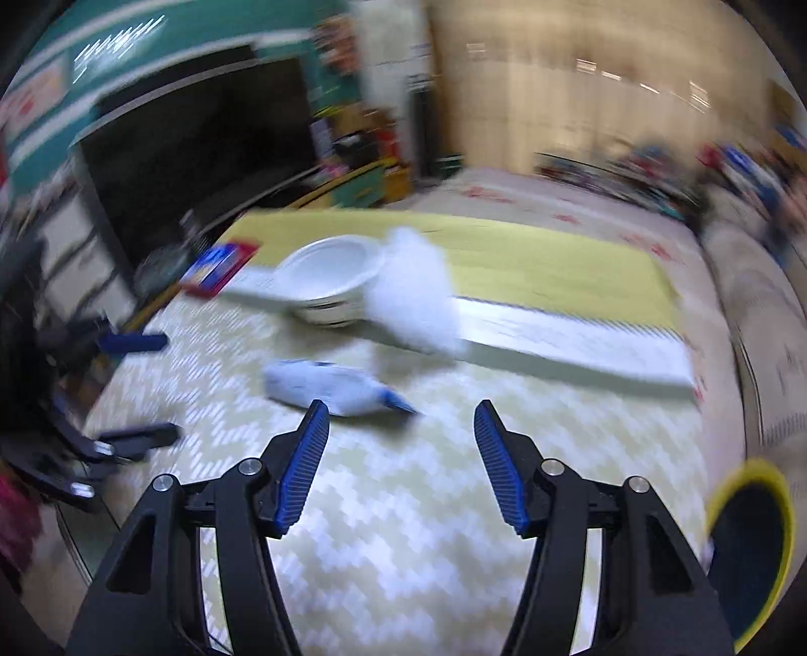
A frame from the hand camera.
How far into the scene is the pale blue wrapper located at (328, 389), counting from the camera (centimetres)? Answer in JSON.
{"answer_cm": 20.6}

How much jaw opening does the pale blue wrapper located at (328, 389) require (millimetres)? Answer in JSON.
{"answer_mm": 36}

